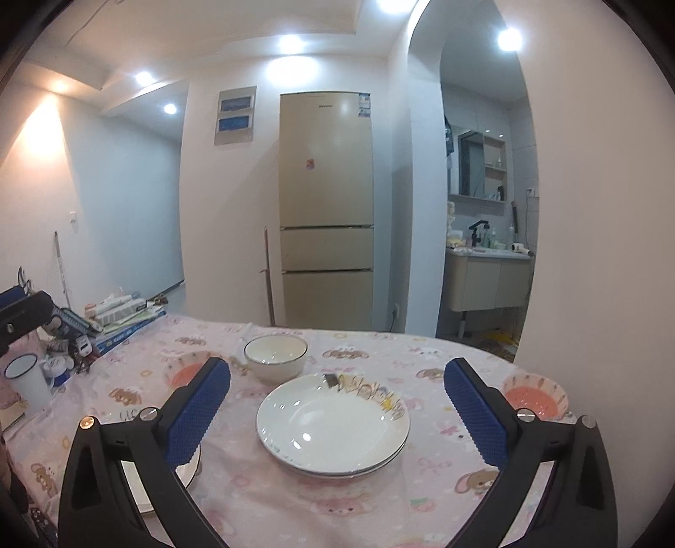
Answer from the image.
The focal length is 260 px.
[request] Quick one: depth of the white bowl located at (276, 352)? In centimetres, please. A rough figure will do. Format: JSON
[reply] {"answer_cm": 49}
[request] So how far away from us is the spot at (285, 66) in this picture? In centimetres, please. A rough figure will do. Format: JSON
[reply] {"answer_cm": 149}
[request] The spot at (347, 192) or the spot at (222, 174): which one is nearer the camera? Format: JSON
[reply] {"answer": "spot at (347, 192)"}
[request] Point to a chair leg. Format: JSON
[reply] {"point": null}
